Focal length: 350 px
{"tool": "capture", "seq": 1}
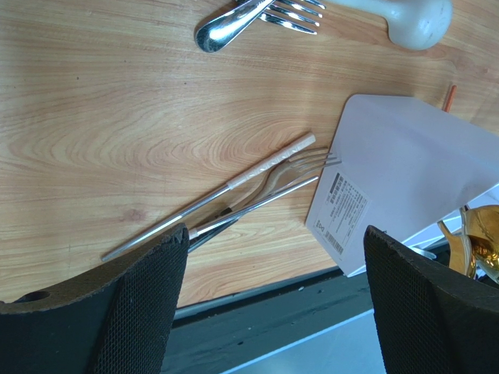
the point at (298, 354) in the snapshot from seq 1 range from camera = 52 centimetres
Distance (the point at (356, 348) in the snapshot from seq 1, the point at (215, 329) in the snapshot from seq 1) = 39 centimetres
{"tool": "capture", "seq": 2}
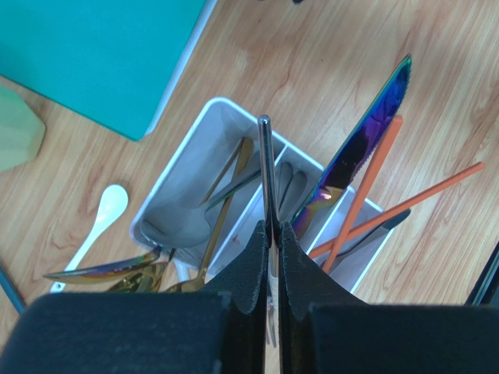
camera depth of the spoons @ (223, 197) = 26 centimetres
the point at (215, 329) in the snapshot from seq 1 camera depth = 38 centimetres
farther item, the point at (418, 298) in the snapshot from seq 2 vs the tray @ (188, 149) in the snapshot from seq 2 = The point at (418, 298) in the snapshot from seq 2
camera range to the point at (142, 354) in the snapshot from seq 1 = 10 centimetres
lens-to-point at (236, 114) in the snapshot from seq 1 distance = 24 centimetres
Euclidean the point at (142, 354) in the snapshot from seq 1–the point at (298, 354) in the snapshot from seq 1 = 48 centimetres
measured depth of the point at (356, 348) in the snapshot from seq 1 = 65 centimetres
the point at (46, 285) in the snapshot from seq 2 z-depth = 35 centimetres
